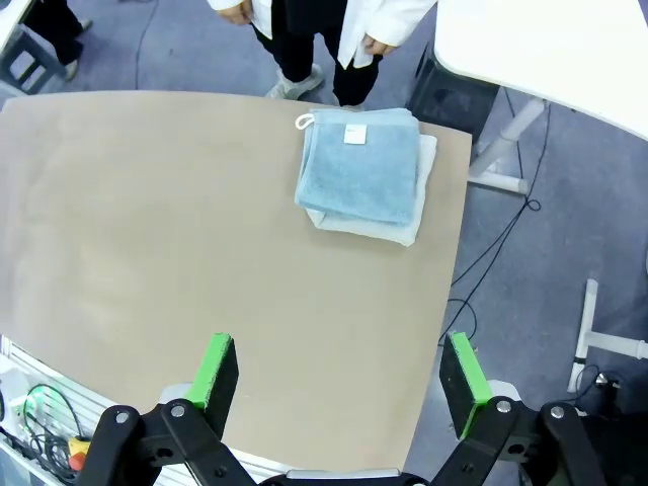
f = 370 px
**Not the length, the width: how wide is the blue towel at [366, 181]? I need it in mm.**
177

